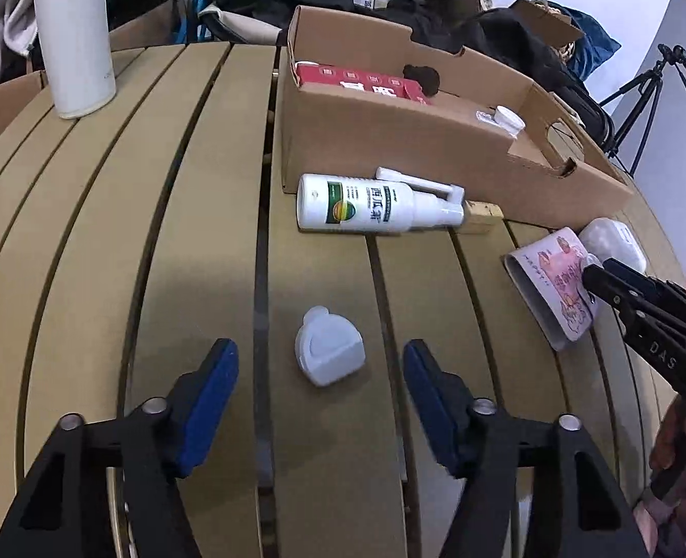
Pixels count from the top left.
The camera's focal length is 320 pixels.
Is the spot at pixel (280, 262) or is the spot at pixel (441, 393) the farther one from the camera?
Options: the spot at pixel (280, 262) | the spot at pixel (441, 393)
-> the spot at pixel (280, 262)
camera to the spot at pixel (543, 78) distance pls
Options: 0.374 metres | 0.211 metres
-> 0.374 metres
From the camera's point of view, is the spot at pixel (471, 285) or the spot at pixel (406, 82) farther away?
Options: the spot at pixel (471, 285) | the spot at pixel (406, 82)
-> the spot at pixel (406, 82)
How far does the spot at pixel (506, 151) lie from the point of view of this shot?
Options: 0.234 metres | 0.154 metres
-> 0.154 metres
